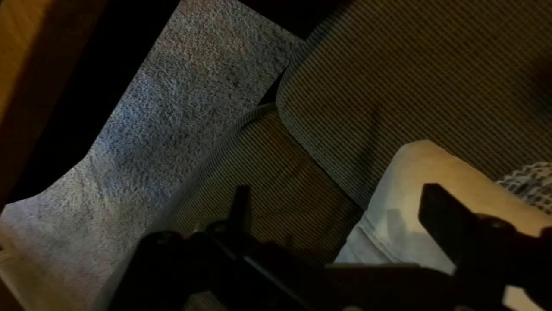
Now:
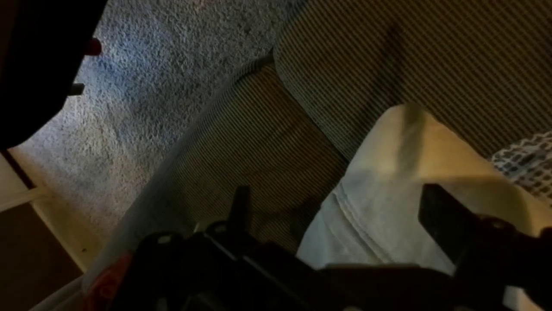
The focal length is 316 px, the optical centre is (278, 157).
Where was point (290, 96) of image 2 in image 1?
[293, 141]
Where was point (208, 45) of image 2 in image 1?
[197, 97]
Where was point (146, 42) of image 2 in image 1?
[134, 96]
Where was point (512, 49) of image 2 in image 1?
[493, 93]
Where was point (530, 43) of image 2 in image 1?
[508, 88]
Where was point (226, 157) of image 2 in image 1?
[231, 202]
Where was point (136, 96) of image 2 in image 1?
[122, 148]
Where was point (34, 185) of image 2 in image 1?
[2, 248]
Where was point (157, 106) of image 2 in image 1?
[143, 158]
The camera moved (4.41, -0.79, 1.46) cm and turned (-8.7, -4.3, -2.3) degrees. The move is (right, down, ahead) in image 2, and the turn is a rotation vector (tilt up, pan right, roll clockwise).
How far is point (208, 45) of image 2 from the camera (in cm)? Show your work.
Match in image 1: (197, 97)
Lens distortion: small
Without the rotation = (197, 97) rotated by (8.7, 4.3, 2.3) degrees = (223, 44)
Parallax in x = 223 - 208 = 15 px
Pixels from centre = 223 - 278 = -55 px
Depth = (focal length * move right - pixels from centre * move ahead) / parallax = (316 * 4.41 - (-55) * 1.46) / 15 = (1393.56 - (-80.3)) / 15 = 1473.86 / 15 = 98.3 cm
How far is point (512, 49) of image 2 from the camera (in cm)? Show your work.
Match in image 1: (493, 93)
Lens distortion: small
Without the rotation = (493, 93) rotated by (8.7, 4.3, 2.3) degrees = (544, 46)
Parallax in x = 544 - 512 = 32 px
Pixels from centre = 544 - 278 = 266 px
Depth = (focal length * move right - pixels from centre * move ahead) / parallax = (316 * 4.41 - 266 * 1.46) / 32 = (1393.56 - 388.36) / 32 = 1005.2 / 32 = 31.4 cm
